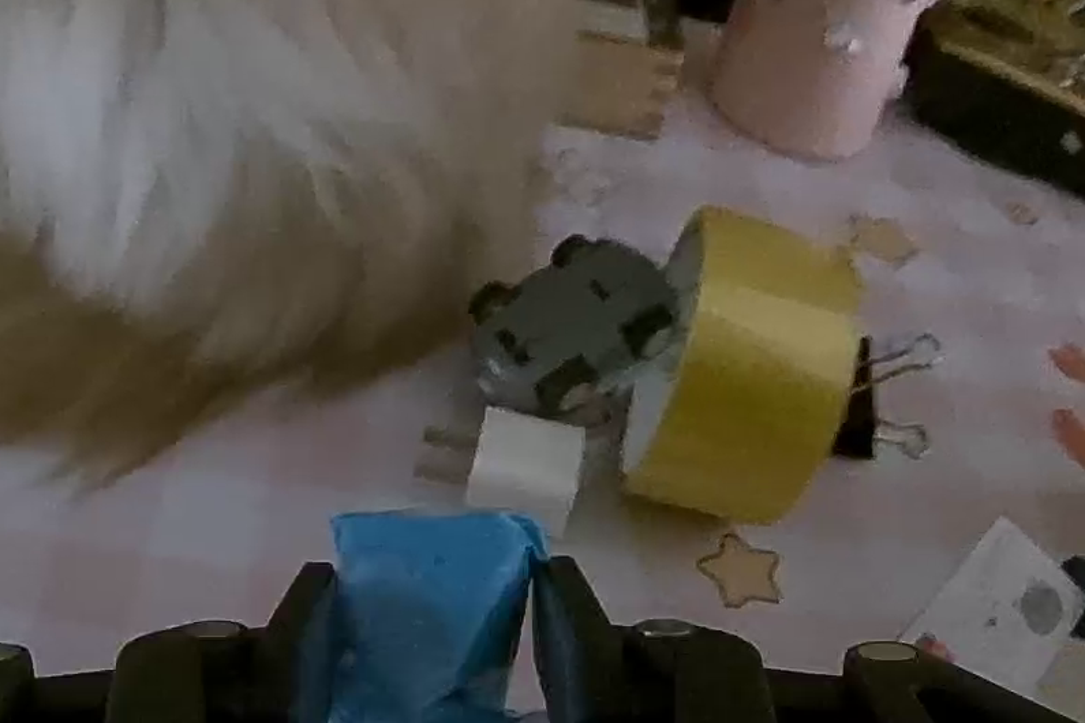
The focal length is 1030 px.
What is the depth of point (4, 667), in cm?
9.0
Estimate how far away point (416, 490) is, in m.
0.294
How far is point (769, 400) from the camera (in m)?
0.241
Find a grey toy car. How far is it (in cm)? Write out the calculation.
Location: (561, 336)
Opposite edges: (477, 379), (662, 270)
Size in the image = √((662 − 477)² + (379 − 270)²) = 215 px
Physical size ≈ 6.4 cm
Distance from the camera = focal length × physical size / size in the image = 1030 × 6.4 / 215 = 30.7 cm
